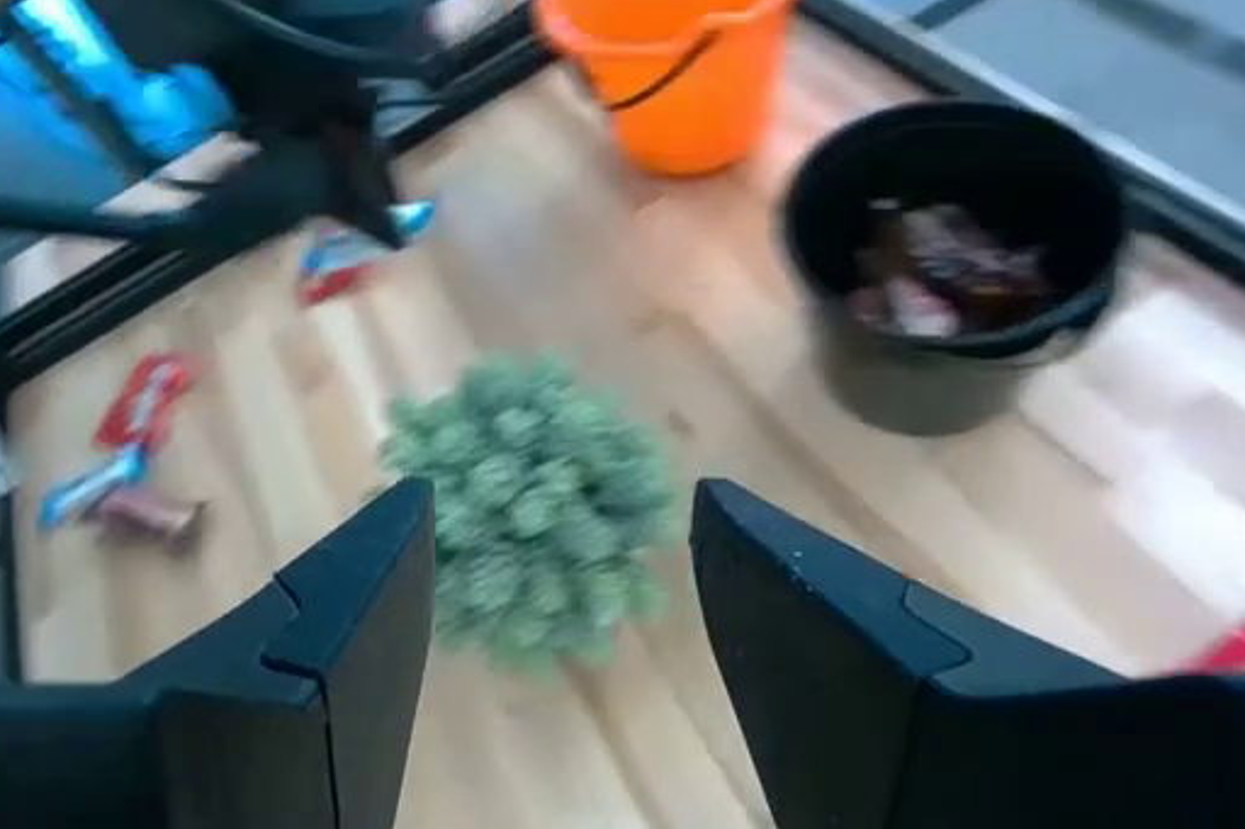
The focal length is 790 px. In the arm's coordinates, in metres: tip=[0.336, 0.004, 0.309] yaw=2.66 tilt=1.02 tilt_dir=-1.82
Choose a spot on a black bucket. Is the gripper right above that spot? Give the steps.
Black bucket: at (986, 159)
Going straight down, the gripper lands at: (779, 816)
Gap right in the image ~ 0.160 m
Gap up in the image ~ 0.274 m
Image right, in the arm's axes = (cos(yaw), sin(yaw)) = (cos(2.66), sin(2.66)) = (-0.886, 0.463)
Image up, in the arm's axes = (-sin(yaw), cos(yaw)) = (-0.463, -0.886)
Move = gap right * image right + gap up * image up = 0.160 * (-0.886, 0.463) + 0.274 * (-0.463, -0.886) = (-0.269, -0.169) m
Target = tip + move = (0.336, 0.004) + (-0.269, -0.169) = (0.067, -0.165) m
Length of the move = sqrt((-0.269)**2 + (-0.169)**2) = 0.318 m
Lined up (within 0.02 m)? 0.318 >= 0.02, so no
